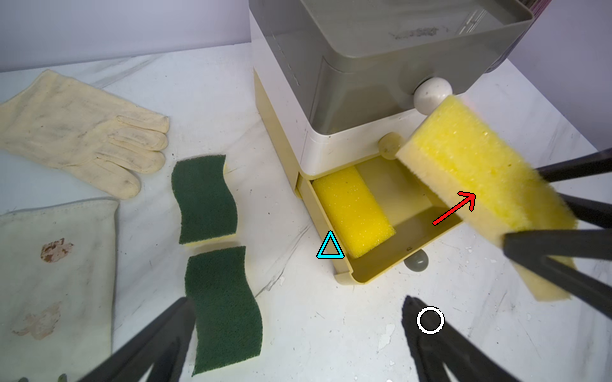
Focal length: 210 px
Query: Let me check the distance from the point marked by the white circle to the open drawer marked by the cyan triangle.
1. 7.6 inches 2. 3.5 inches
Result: 1
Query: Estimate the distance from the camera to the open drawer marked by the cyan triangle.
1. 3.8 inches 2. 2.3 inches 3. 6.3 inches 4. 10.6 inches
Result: 4
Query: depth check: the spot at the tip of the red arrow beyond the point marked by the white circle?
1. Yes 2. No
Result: 1
